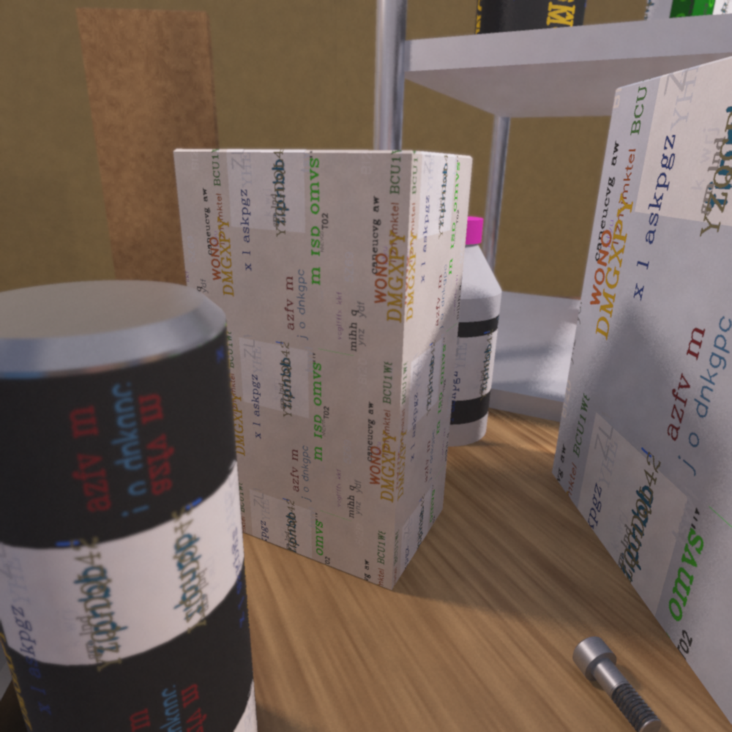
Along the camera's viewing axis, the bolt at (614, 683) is 17 cm out.
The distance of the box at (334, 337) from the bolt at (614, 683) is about 14 cm.
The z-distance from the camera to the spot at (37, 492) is 9 cm.
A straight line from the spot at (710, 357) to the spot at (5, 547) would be 20 cm long.
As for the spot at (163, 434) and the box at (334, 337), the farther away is the box at (334, 337).
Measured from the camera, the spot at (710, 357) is 17 cm away.
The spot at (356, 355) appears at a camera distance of 19 cm.
